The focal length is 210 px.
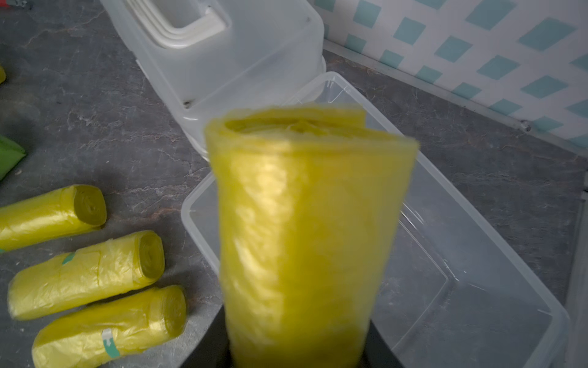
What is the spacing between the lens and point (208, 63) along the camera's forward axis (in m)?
0.164

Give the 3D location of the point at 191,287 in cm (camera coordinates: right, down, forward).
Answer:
(-12.4, 12.8, 26.1)

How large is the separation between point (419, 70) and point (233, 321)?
38.7 cm

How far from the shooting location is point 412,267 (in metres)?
0.268

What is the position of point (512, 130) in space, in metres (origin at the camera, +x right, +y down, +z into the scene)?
(0.328, -0.065, 0.302)

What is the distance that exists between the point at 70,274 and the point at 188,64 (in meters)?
0.239

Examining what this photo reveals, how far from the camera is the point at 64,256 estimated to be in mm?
227

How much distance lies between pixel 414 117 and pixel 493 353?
29.7 centimetres

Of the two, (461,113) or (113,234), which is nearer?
(113,234)

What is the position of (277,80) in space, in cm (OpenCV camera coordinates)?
(-1.1, -8.1, 18.3)

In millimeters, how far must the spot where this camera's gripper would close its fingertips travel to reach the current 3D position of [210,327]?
36

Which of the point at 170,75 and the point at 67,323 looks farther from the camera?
the point at 67,323

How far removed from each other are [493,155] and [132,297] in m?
0.498

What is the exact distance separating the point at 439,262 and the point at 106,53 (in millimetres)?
555

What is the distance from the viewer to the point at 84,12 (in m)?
0.325

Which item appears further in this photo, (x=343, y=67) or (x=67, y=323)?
(x=343, y=67)

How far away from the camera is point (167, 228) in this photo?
273 mm

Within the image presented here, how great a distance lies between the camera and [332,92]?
21.4 cm

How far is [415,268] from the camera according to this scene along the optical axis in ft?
0.878

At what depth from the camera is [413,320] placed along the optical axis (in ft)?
0.848

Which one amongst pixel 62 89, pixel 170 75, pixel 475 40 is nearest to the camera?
pixel 170 75

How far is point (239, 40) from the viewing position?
168mm

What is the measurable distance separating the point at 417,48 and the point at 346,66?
99 mm

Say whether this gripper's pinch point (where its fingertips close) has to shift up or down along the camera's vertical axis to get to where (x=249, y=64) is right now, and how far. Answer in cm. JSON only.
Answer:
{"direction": "up", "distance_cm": 13.5}

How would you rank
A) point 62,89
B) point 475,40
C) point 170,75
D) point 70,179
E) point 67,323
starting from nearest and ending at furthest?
point 170,75 < point 67,323 < point 475,40 < point 70,179 < point 62,89

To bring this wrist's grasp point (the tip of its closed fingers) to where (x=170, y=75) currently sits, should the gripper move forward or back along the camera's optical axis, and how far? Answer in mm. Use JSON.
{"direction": "forward", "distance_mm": 65}

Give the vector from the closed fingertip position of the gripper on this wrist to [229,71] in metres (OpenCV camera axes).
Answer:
(-0.048, -0.129, 0.067)
